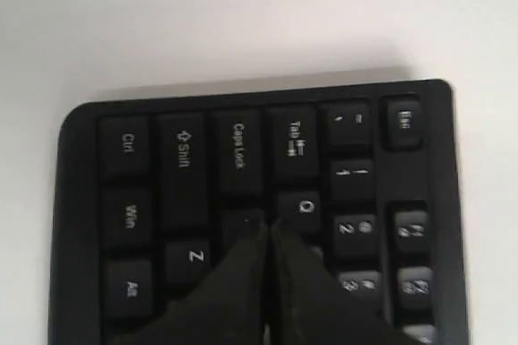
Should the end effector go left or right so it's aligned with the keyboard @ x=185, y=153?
Left.
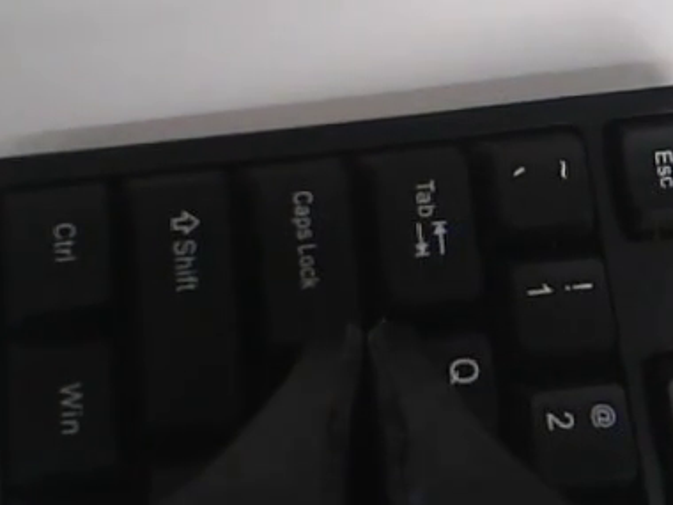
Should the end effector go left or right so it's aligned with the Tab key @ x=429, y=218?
Right.
